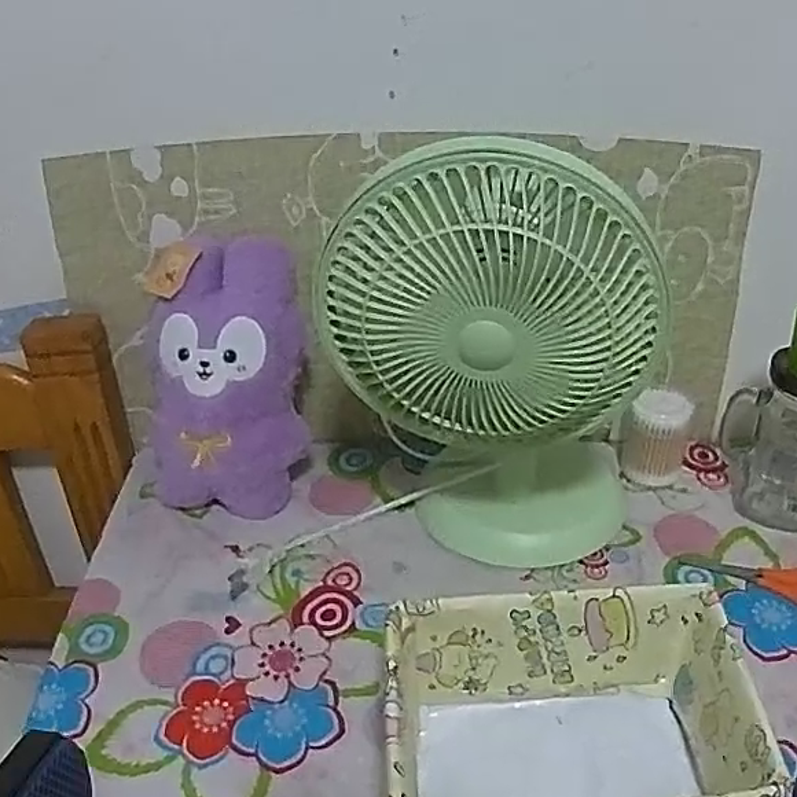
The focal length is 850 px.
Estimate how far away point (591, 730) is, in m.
0.508
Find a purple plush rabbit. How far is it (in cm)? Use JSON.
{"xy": [231, 432], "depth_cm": 65.3}
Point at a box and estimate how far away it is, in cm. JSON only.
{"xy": [643, 674], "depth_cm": 51.7}
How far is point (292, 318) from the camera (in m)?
0.653
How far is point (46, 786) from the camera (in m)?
0.097
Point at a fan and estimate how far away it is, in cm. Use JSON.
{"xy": [491, 301], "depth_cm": 46.7}
